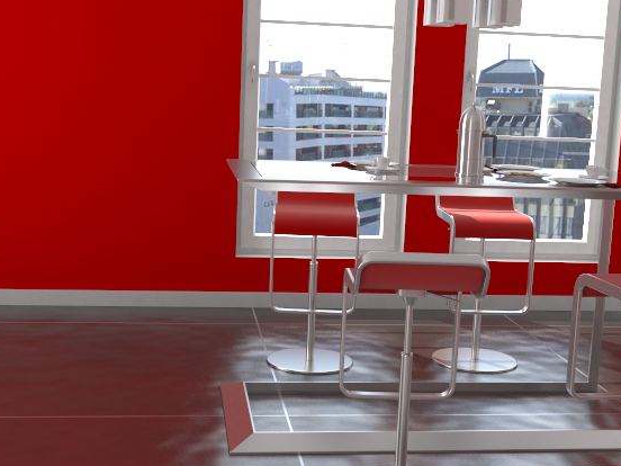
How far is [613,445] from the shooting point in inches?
150

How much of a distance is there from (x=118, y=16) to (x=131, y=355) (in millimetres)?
1944

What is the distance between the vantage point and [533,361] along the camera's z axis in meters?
4.97

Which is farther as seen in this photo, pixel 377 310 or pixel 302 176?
pixel 377 310

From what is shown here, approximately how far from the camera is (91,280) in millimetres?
5752

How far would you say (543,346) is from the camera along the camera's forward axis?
17.3 feet

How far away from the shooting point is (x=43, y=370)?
4.49 metres

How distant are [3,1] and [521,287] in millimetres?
3423

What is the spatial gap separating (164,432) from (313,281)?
4.01 feet

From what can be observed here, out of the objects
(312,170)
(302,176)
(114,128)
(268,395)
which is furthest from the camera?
(114,128)

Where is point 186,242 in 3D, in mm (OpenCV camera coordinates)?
(-721, 56, 5787)

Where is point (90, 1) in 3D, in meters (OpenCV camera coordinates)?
(-1.21, -1.27, 5.51)

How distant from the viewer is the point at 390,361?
487cm

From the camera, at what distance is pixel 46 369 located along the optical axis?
14.8ft

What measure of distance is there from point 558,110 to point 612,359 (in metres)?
1.72

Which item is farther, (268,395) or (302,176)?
(268,395)

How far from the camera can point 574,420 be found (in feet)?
13.5

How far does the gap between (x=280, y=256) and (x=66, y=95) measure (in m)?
1.53

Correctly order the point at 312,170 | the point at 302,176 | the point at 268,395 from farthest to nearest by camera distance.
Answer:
the point at 268,395
the point at 312,170
the point at 302,176

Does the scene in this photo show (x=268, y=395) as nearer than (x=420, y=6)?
Yes

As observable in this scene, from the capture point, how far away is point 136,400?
13.6 feet

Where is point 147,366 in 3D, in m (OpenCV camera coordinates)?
(-0.76, 0.62, 4.63)

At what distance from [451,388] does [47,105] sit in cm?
316
